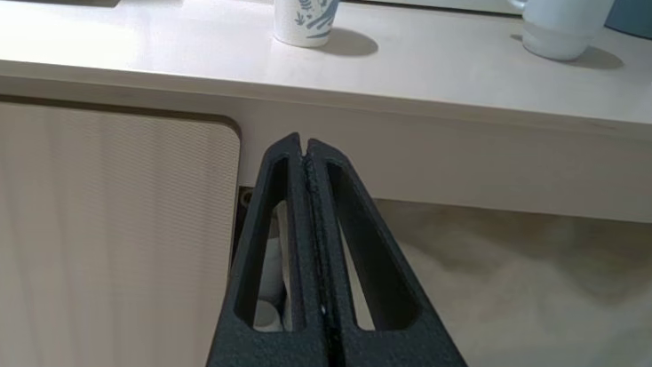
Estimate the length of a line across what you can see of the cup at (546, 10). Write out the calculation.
Real size ≈ 8.9 cm
Opposite edges: (510, 3), (603, 22)
Size in pixels = √((603 - 510)² + (22 - 3)²) = 95 px
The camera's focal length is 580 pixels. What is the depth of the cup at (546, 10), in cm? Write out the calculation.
Depth = focal length × real size / size in pixels = 580 × 8.9 / 95 = 54.3 cm
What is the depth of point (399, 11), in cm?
65.3
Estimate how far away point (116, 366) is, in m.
0.65
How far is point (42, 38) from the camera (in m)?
0.49
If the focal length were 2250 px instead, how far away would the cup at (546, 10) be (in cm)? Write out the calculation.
Depth = focal length × real size / size in pixels = 2250 × 8.9 / 95 = 210.8 cm
